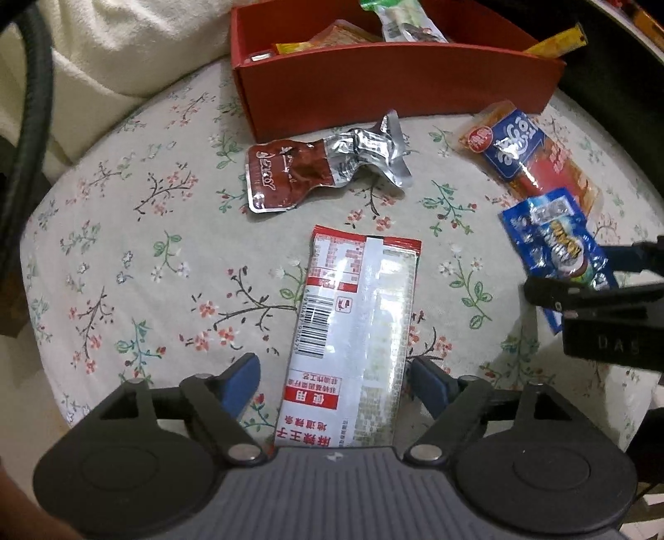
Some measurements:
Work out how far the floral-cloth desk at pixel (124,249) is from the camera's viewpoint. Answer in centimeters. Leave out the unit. 18.1
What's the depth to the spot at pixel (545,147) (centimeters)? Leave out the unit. 18.0
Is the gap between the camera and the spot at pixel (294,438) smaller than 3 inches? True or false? False.
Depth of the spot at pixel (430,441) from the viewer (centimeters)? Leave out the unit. 6.4
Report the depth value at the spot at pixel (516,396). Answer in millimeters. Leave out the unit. 82
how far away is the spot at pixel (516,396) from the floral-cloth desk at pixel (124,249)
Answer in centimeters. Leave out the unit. 23.8
